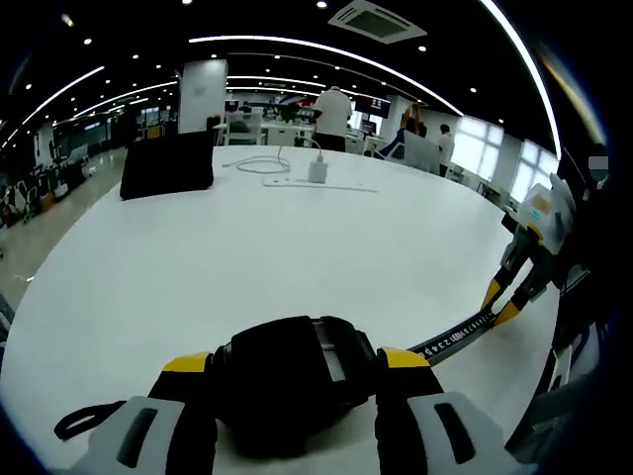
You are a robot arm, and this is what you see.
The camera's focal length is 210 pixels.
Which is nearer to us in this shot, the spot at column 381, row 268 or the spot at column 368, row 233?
the spot at column 381, row 268
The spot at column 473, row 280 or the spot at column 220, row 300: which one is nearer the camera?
the spot at column 220, row 300
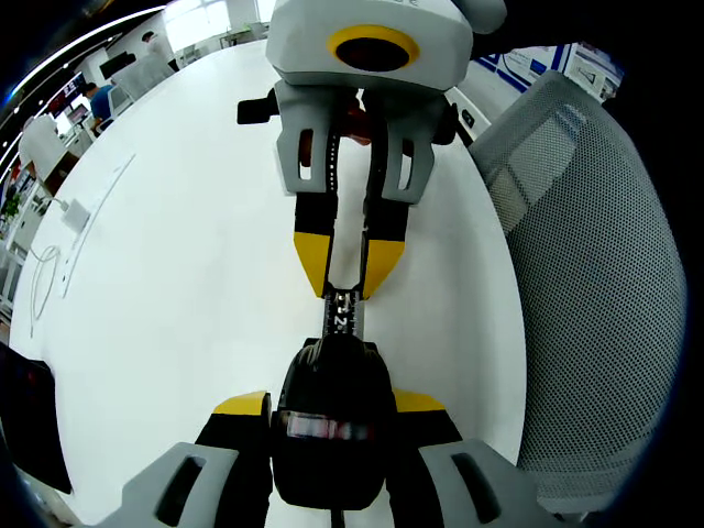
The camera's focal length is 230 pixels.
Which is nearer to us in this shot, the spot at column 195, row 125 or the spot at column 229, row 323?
the spot at column 229, row 323
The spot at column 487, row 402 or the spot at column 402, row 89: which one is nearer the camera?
the spot at column 402, row 89
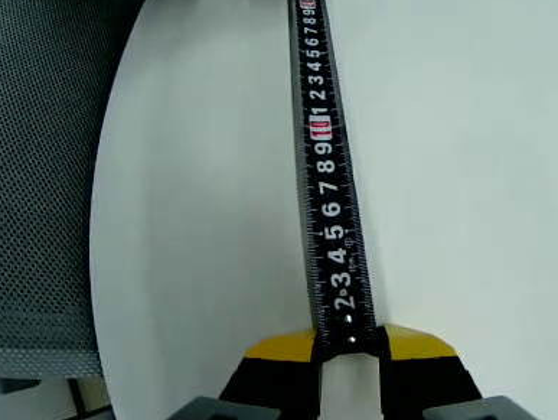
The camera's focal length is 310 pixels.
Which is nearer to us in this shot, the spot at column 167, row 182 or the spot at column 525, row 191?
the spot at column 525, row 191
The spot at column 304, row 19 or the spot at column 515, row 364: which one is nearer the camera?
the spot at column 515, row 364
